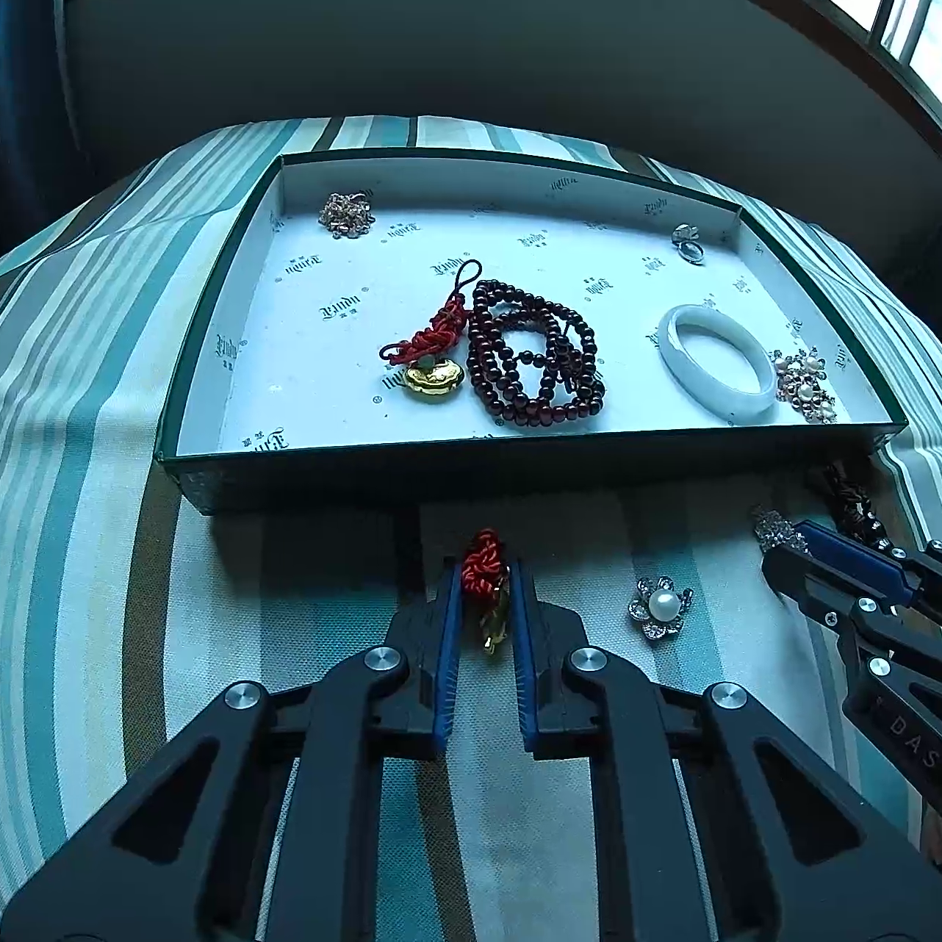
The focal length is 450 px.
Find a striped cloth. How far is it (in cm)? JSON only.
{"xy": [142, 585], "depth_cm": 11.0}
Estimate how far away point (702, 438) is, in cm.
13.1
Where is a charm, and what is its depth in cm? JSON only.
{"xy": [660, 608], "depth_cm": 12.8}
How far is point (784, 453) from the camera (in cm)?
15.9
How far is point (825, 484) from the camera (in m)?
0.171
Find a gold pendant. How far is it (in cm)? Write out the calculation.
Position in the image: (432, 379)
Edge pixels: (404, 372), (461, 381)
Apparent span = √((461 − 404)² + (381 − 372)²) = 58 px
Physical span ≈ 2.1 cm
Depth = focal length × physical span / apparent span = 450 × 2.1 / 58 = 16.3 cm
